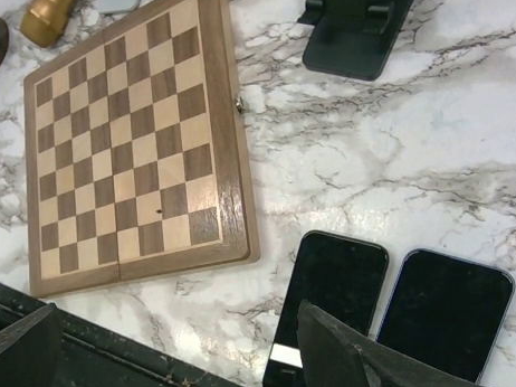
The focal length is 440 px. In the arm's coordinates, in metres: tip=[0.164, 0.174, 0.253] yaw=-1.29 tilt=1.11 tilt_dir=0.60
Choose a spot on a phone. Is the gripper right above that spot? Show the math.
Phone: pixel (450, 301)
Where the gripper would land: (348, 319)
Offset right in the picture ≈ 0.074 m
Offset up in the picture ≈ 0.011 m
Picture right, in the arm's axes = (cos(yaw), sin(yaw)) = (cos(-1.29), sin(-1.29)) = (0.277, -0.961)
Picture up, in the arm's axes = (-sin(yaw), cos(yaw)) = (0.961, 0.277)
Move = offset right · picture right + offset up · picture up = 0.074 · (0.277, -0.961) + 0.011 · (0.961, 0.277) = (0.031, -0.068) m
New position = tip + move = (0.164, 0.174) + (0.031, -0.068) = (0.195, 0.106) m
Length of the move = √(0.031² + (-0.068)²) = 0.075 m
Lined up (within 0.02 m)? 0.075 ≥ 0.02, so no
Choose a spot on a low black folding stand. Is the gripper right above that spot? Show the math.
Low black folding stand: pixel (357, 21)
Where the gripper would land: (348, 319)
Offset right in the picture ≈ 0.029 m
Offset up in the picture ≈ 0.231 m
Picture right, in the arm's axes = (cos(yaw), sin(yaw)) = (cos(-1.29), sin(-1.29)) = (0.277, -0.961)
Picture up, in the arm's axes = (-sin(yaw), cos(yaw)) = (0.961, 0.277)
Move = offset right · picture right + offset up · picture up = 0.029 · (0.277, -0.961) + 0.231 · (0.961, 0.277) = (0.230, 0.036) m
New position = tip + move = (0.164, 0.174) + (0.230, 0.036) = (0.394, 0.210) m
Length of the move = √(0.230² + 0.036²) = 0.233 m
Lined up (within 0.02 m)? 0.233 ≥ 0.02, so no
